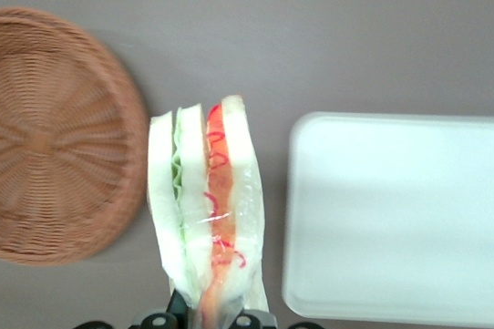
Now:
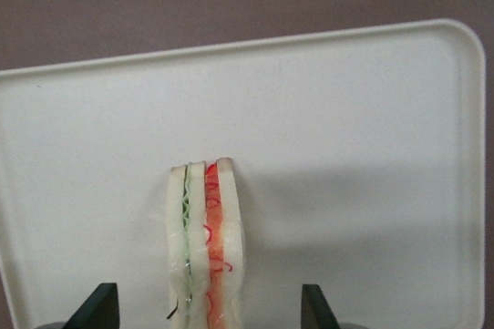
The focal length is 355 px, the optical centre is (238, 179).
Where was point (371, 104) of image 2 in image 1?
out of view
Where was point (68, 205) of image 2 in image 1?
[335, 195]
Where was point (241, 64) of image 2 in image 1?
[463, 129]
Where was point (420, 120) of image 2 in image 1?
out of view
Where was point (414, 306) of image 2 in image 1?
out of view
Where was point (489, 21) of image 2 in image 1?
out of view
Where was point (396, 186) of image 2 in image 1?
out of view
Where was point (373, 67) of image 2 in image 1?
out of view
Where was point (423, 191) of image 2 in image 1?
out of view
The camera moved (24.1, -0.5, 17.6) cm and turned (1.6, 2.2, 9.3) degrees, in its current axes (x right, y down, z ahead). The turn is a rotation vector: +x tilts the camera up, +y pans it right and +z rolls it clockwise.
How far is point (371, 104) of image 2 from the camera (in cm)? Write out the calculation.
Same point in image 1: out of view, so can't triangulate
Depth ≈ 26.6 cm
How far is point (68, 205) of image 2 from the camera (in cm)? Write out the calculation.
Same point in image 1: (335, 195)
Lens distortion: small
Without the rotation = (335, 195) rotated by (-1.6, -2.2, -9.3) degrees = (323, 190)
Disparity in x = 323 − 68 = 255 px
Pixels from centre = 323 − 238 = 85 px
Depth = (focal length × move right − pixels from centre × move ahead) ÷ disparity = (355 × 24.1 − 85 × 17.6) ÷ 255 = (8555.5 − 1496) ÷ 255 = 7059.5 ÷ 255 = 27.7 cm
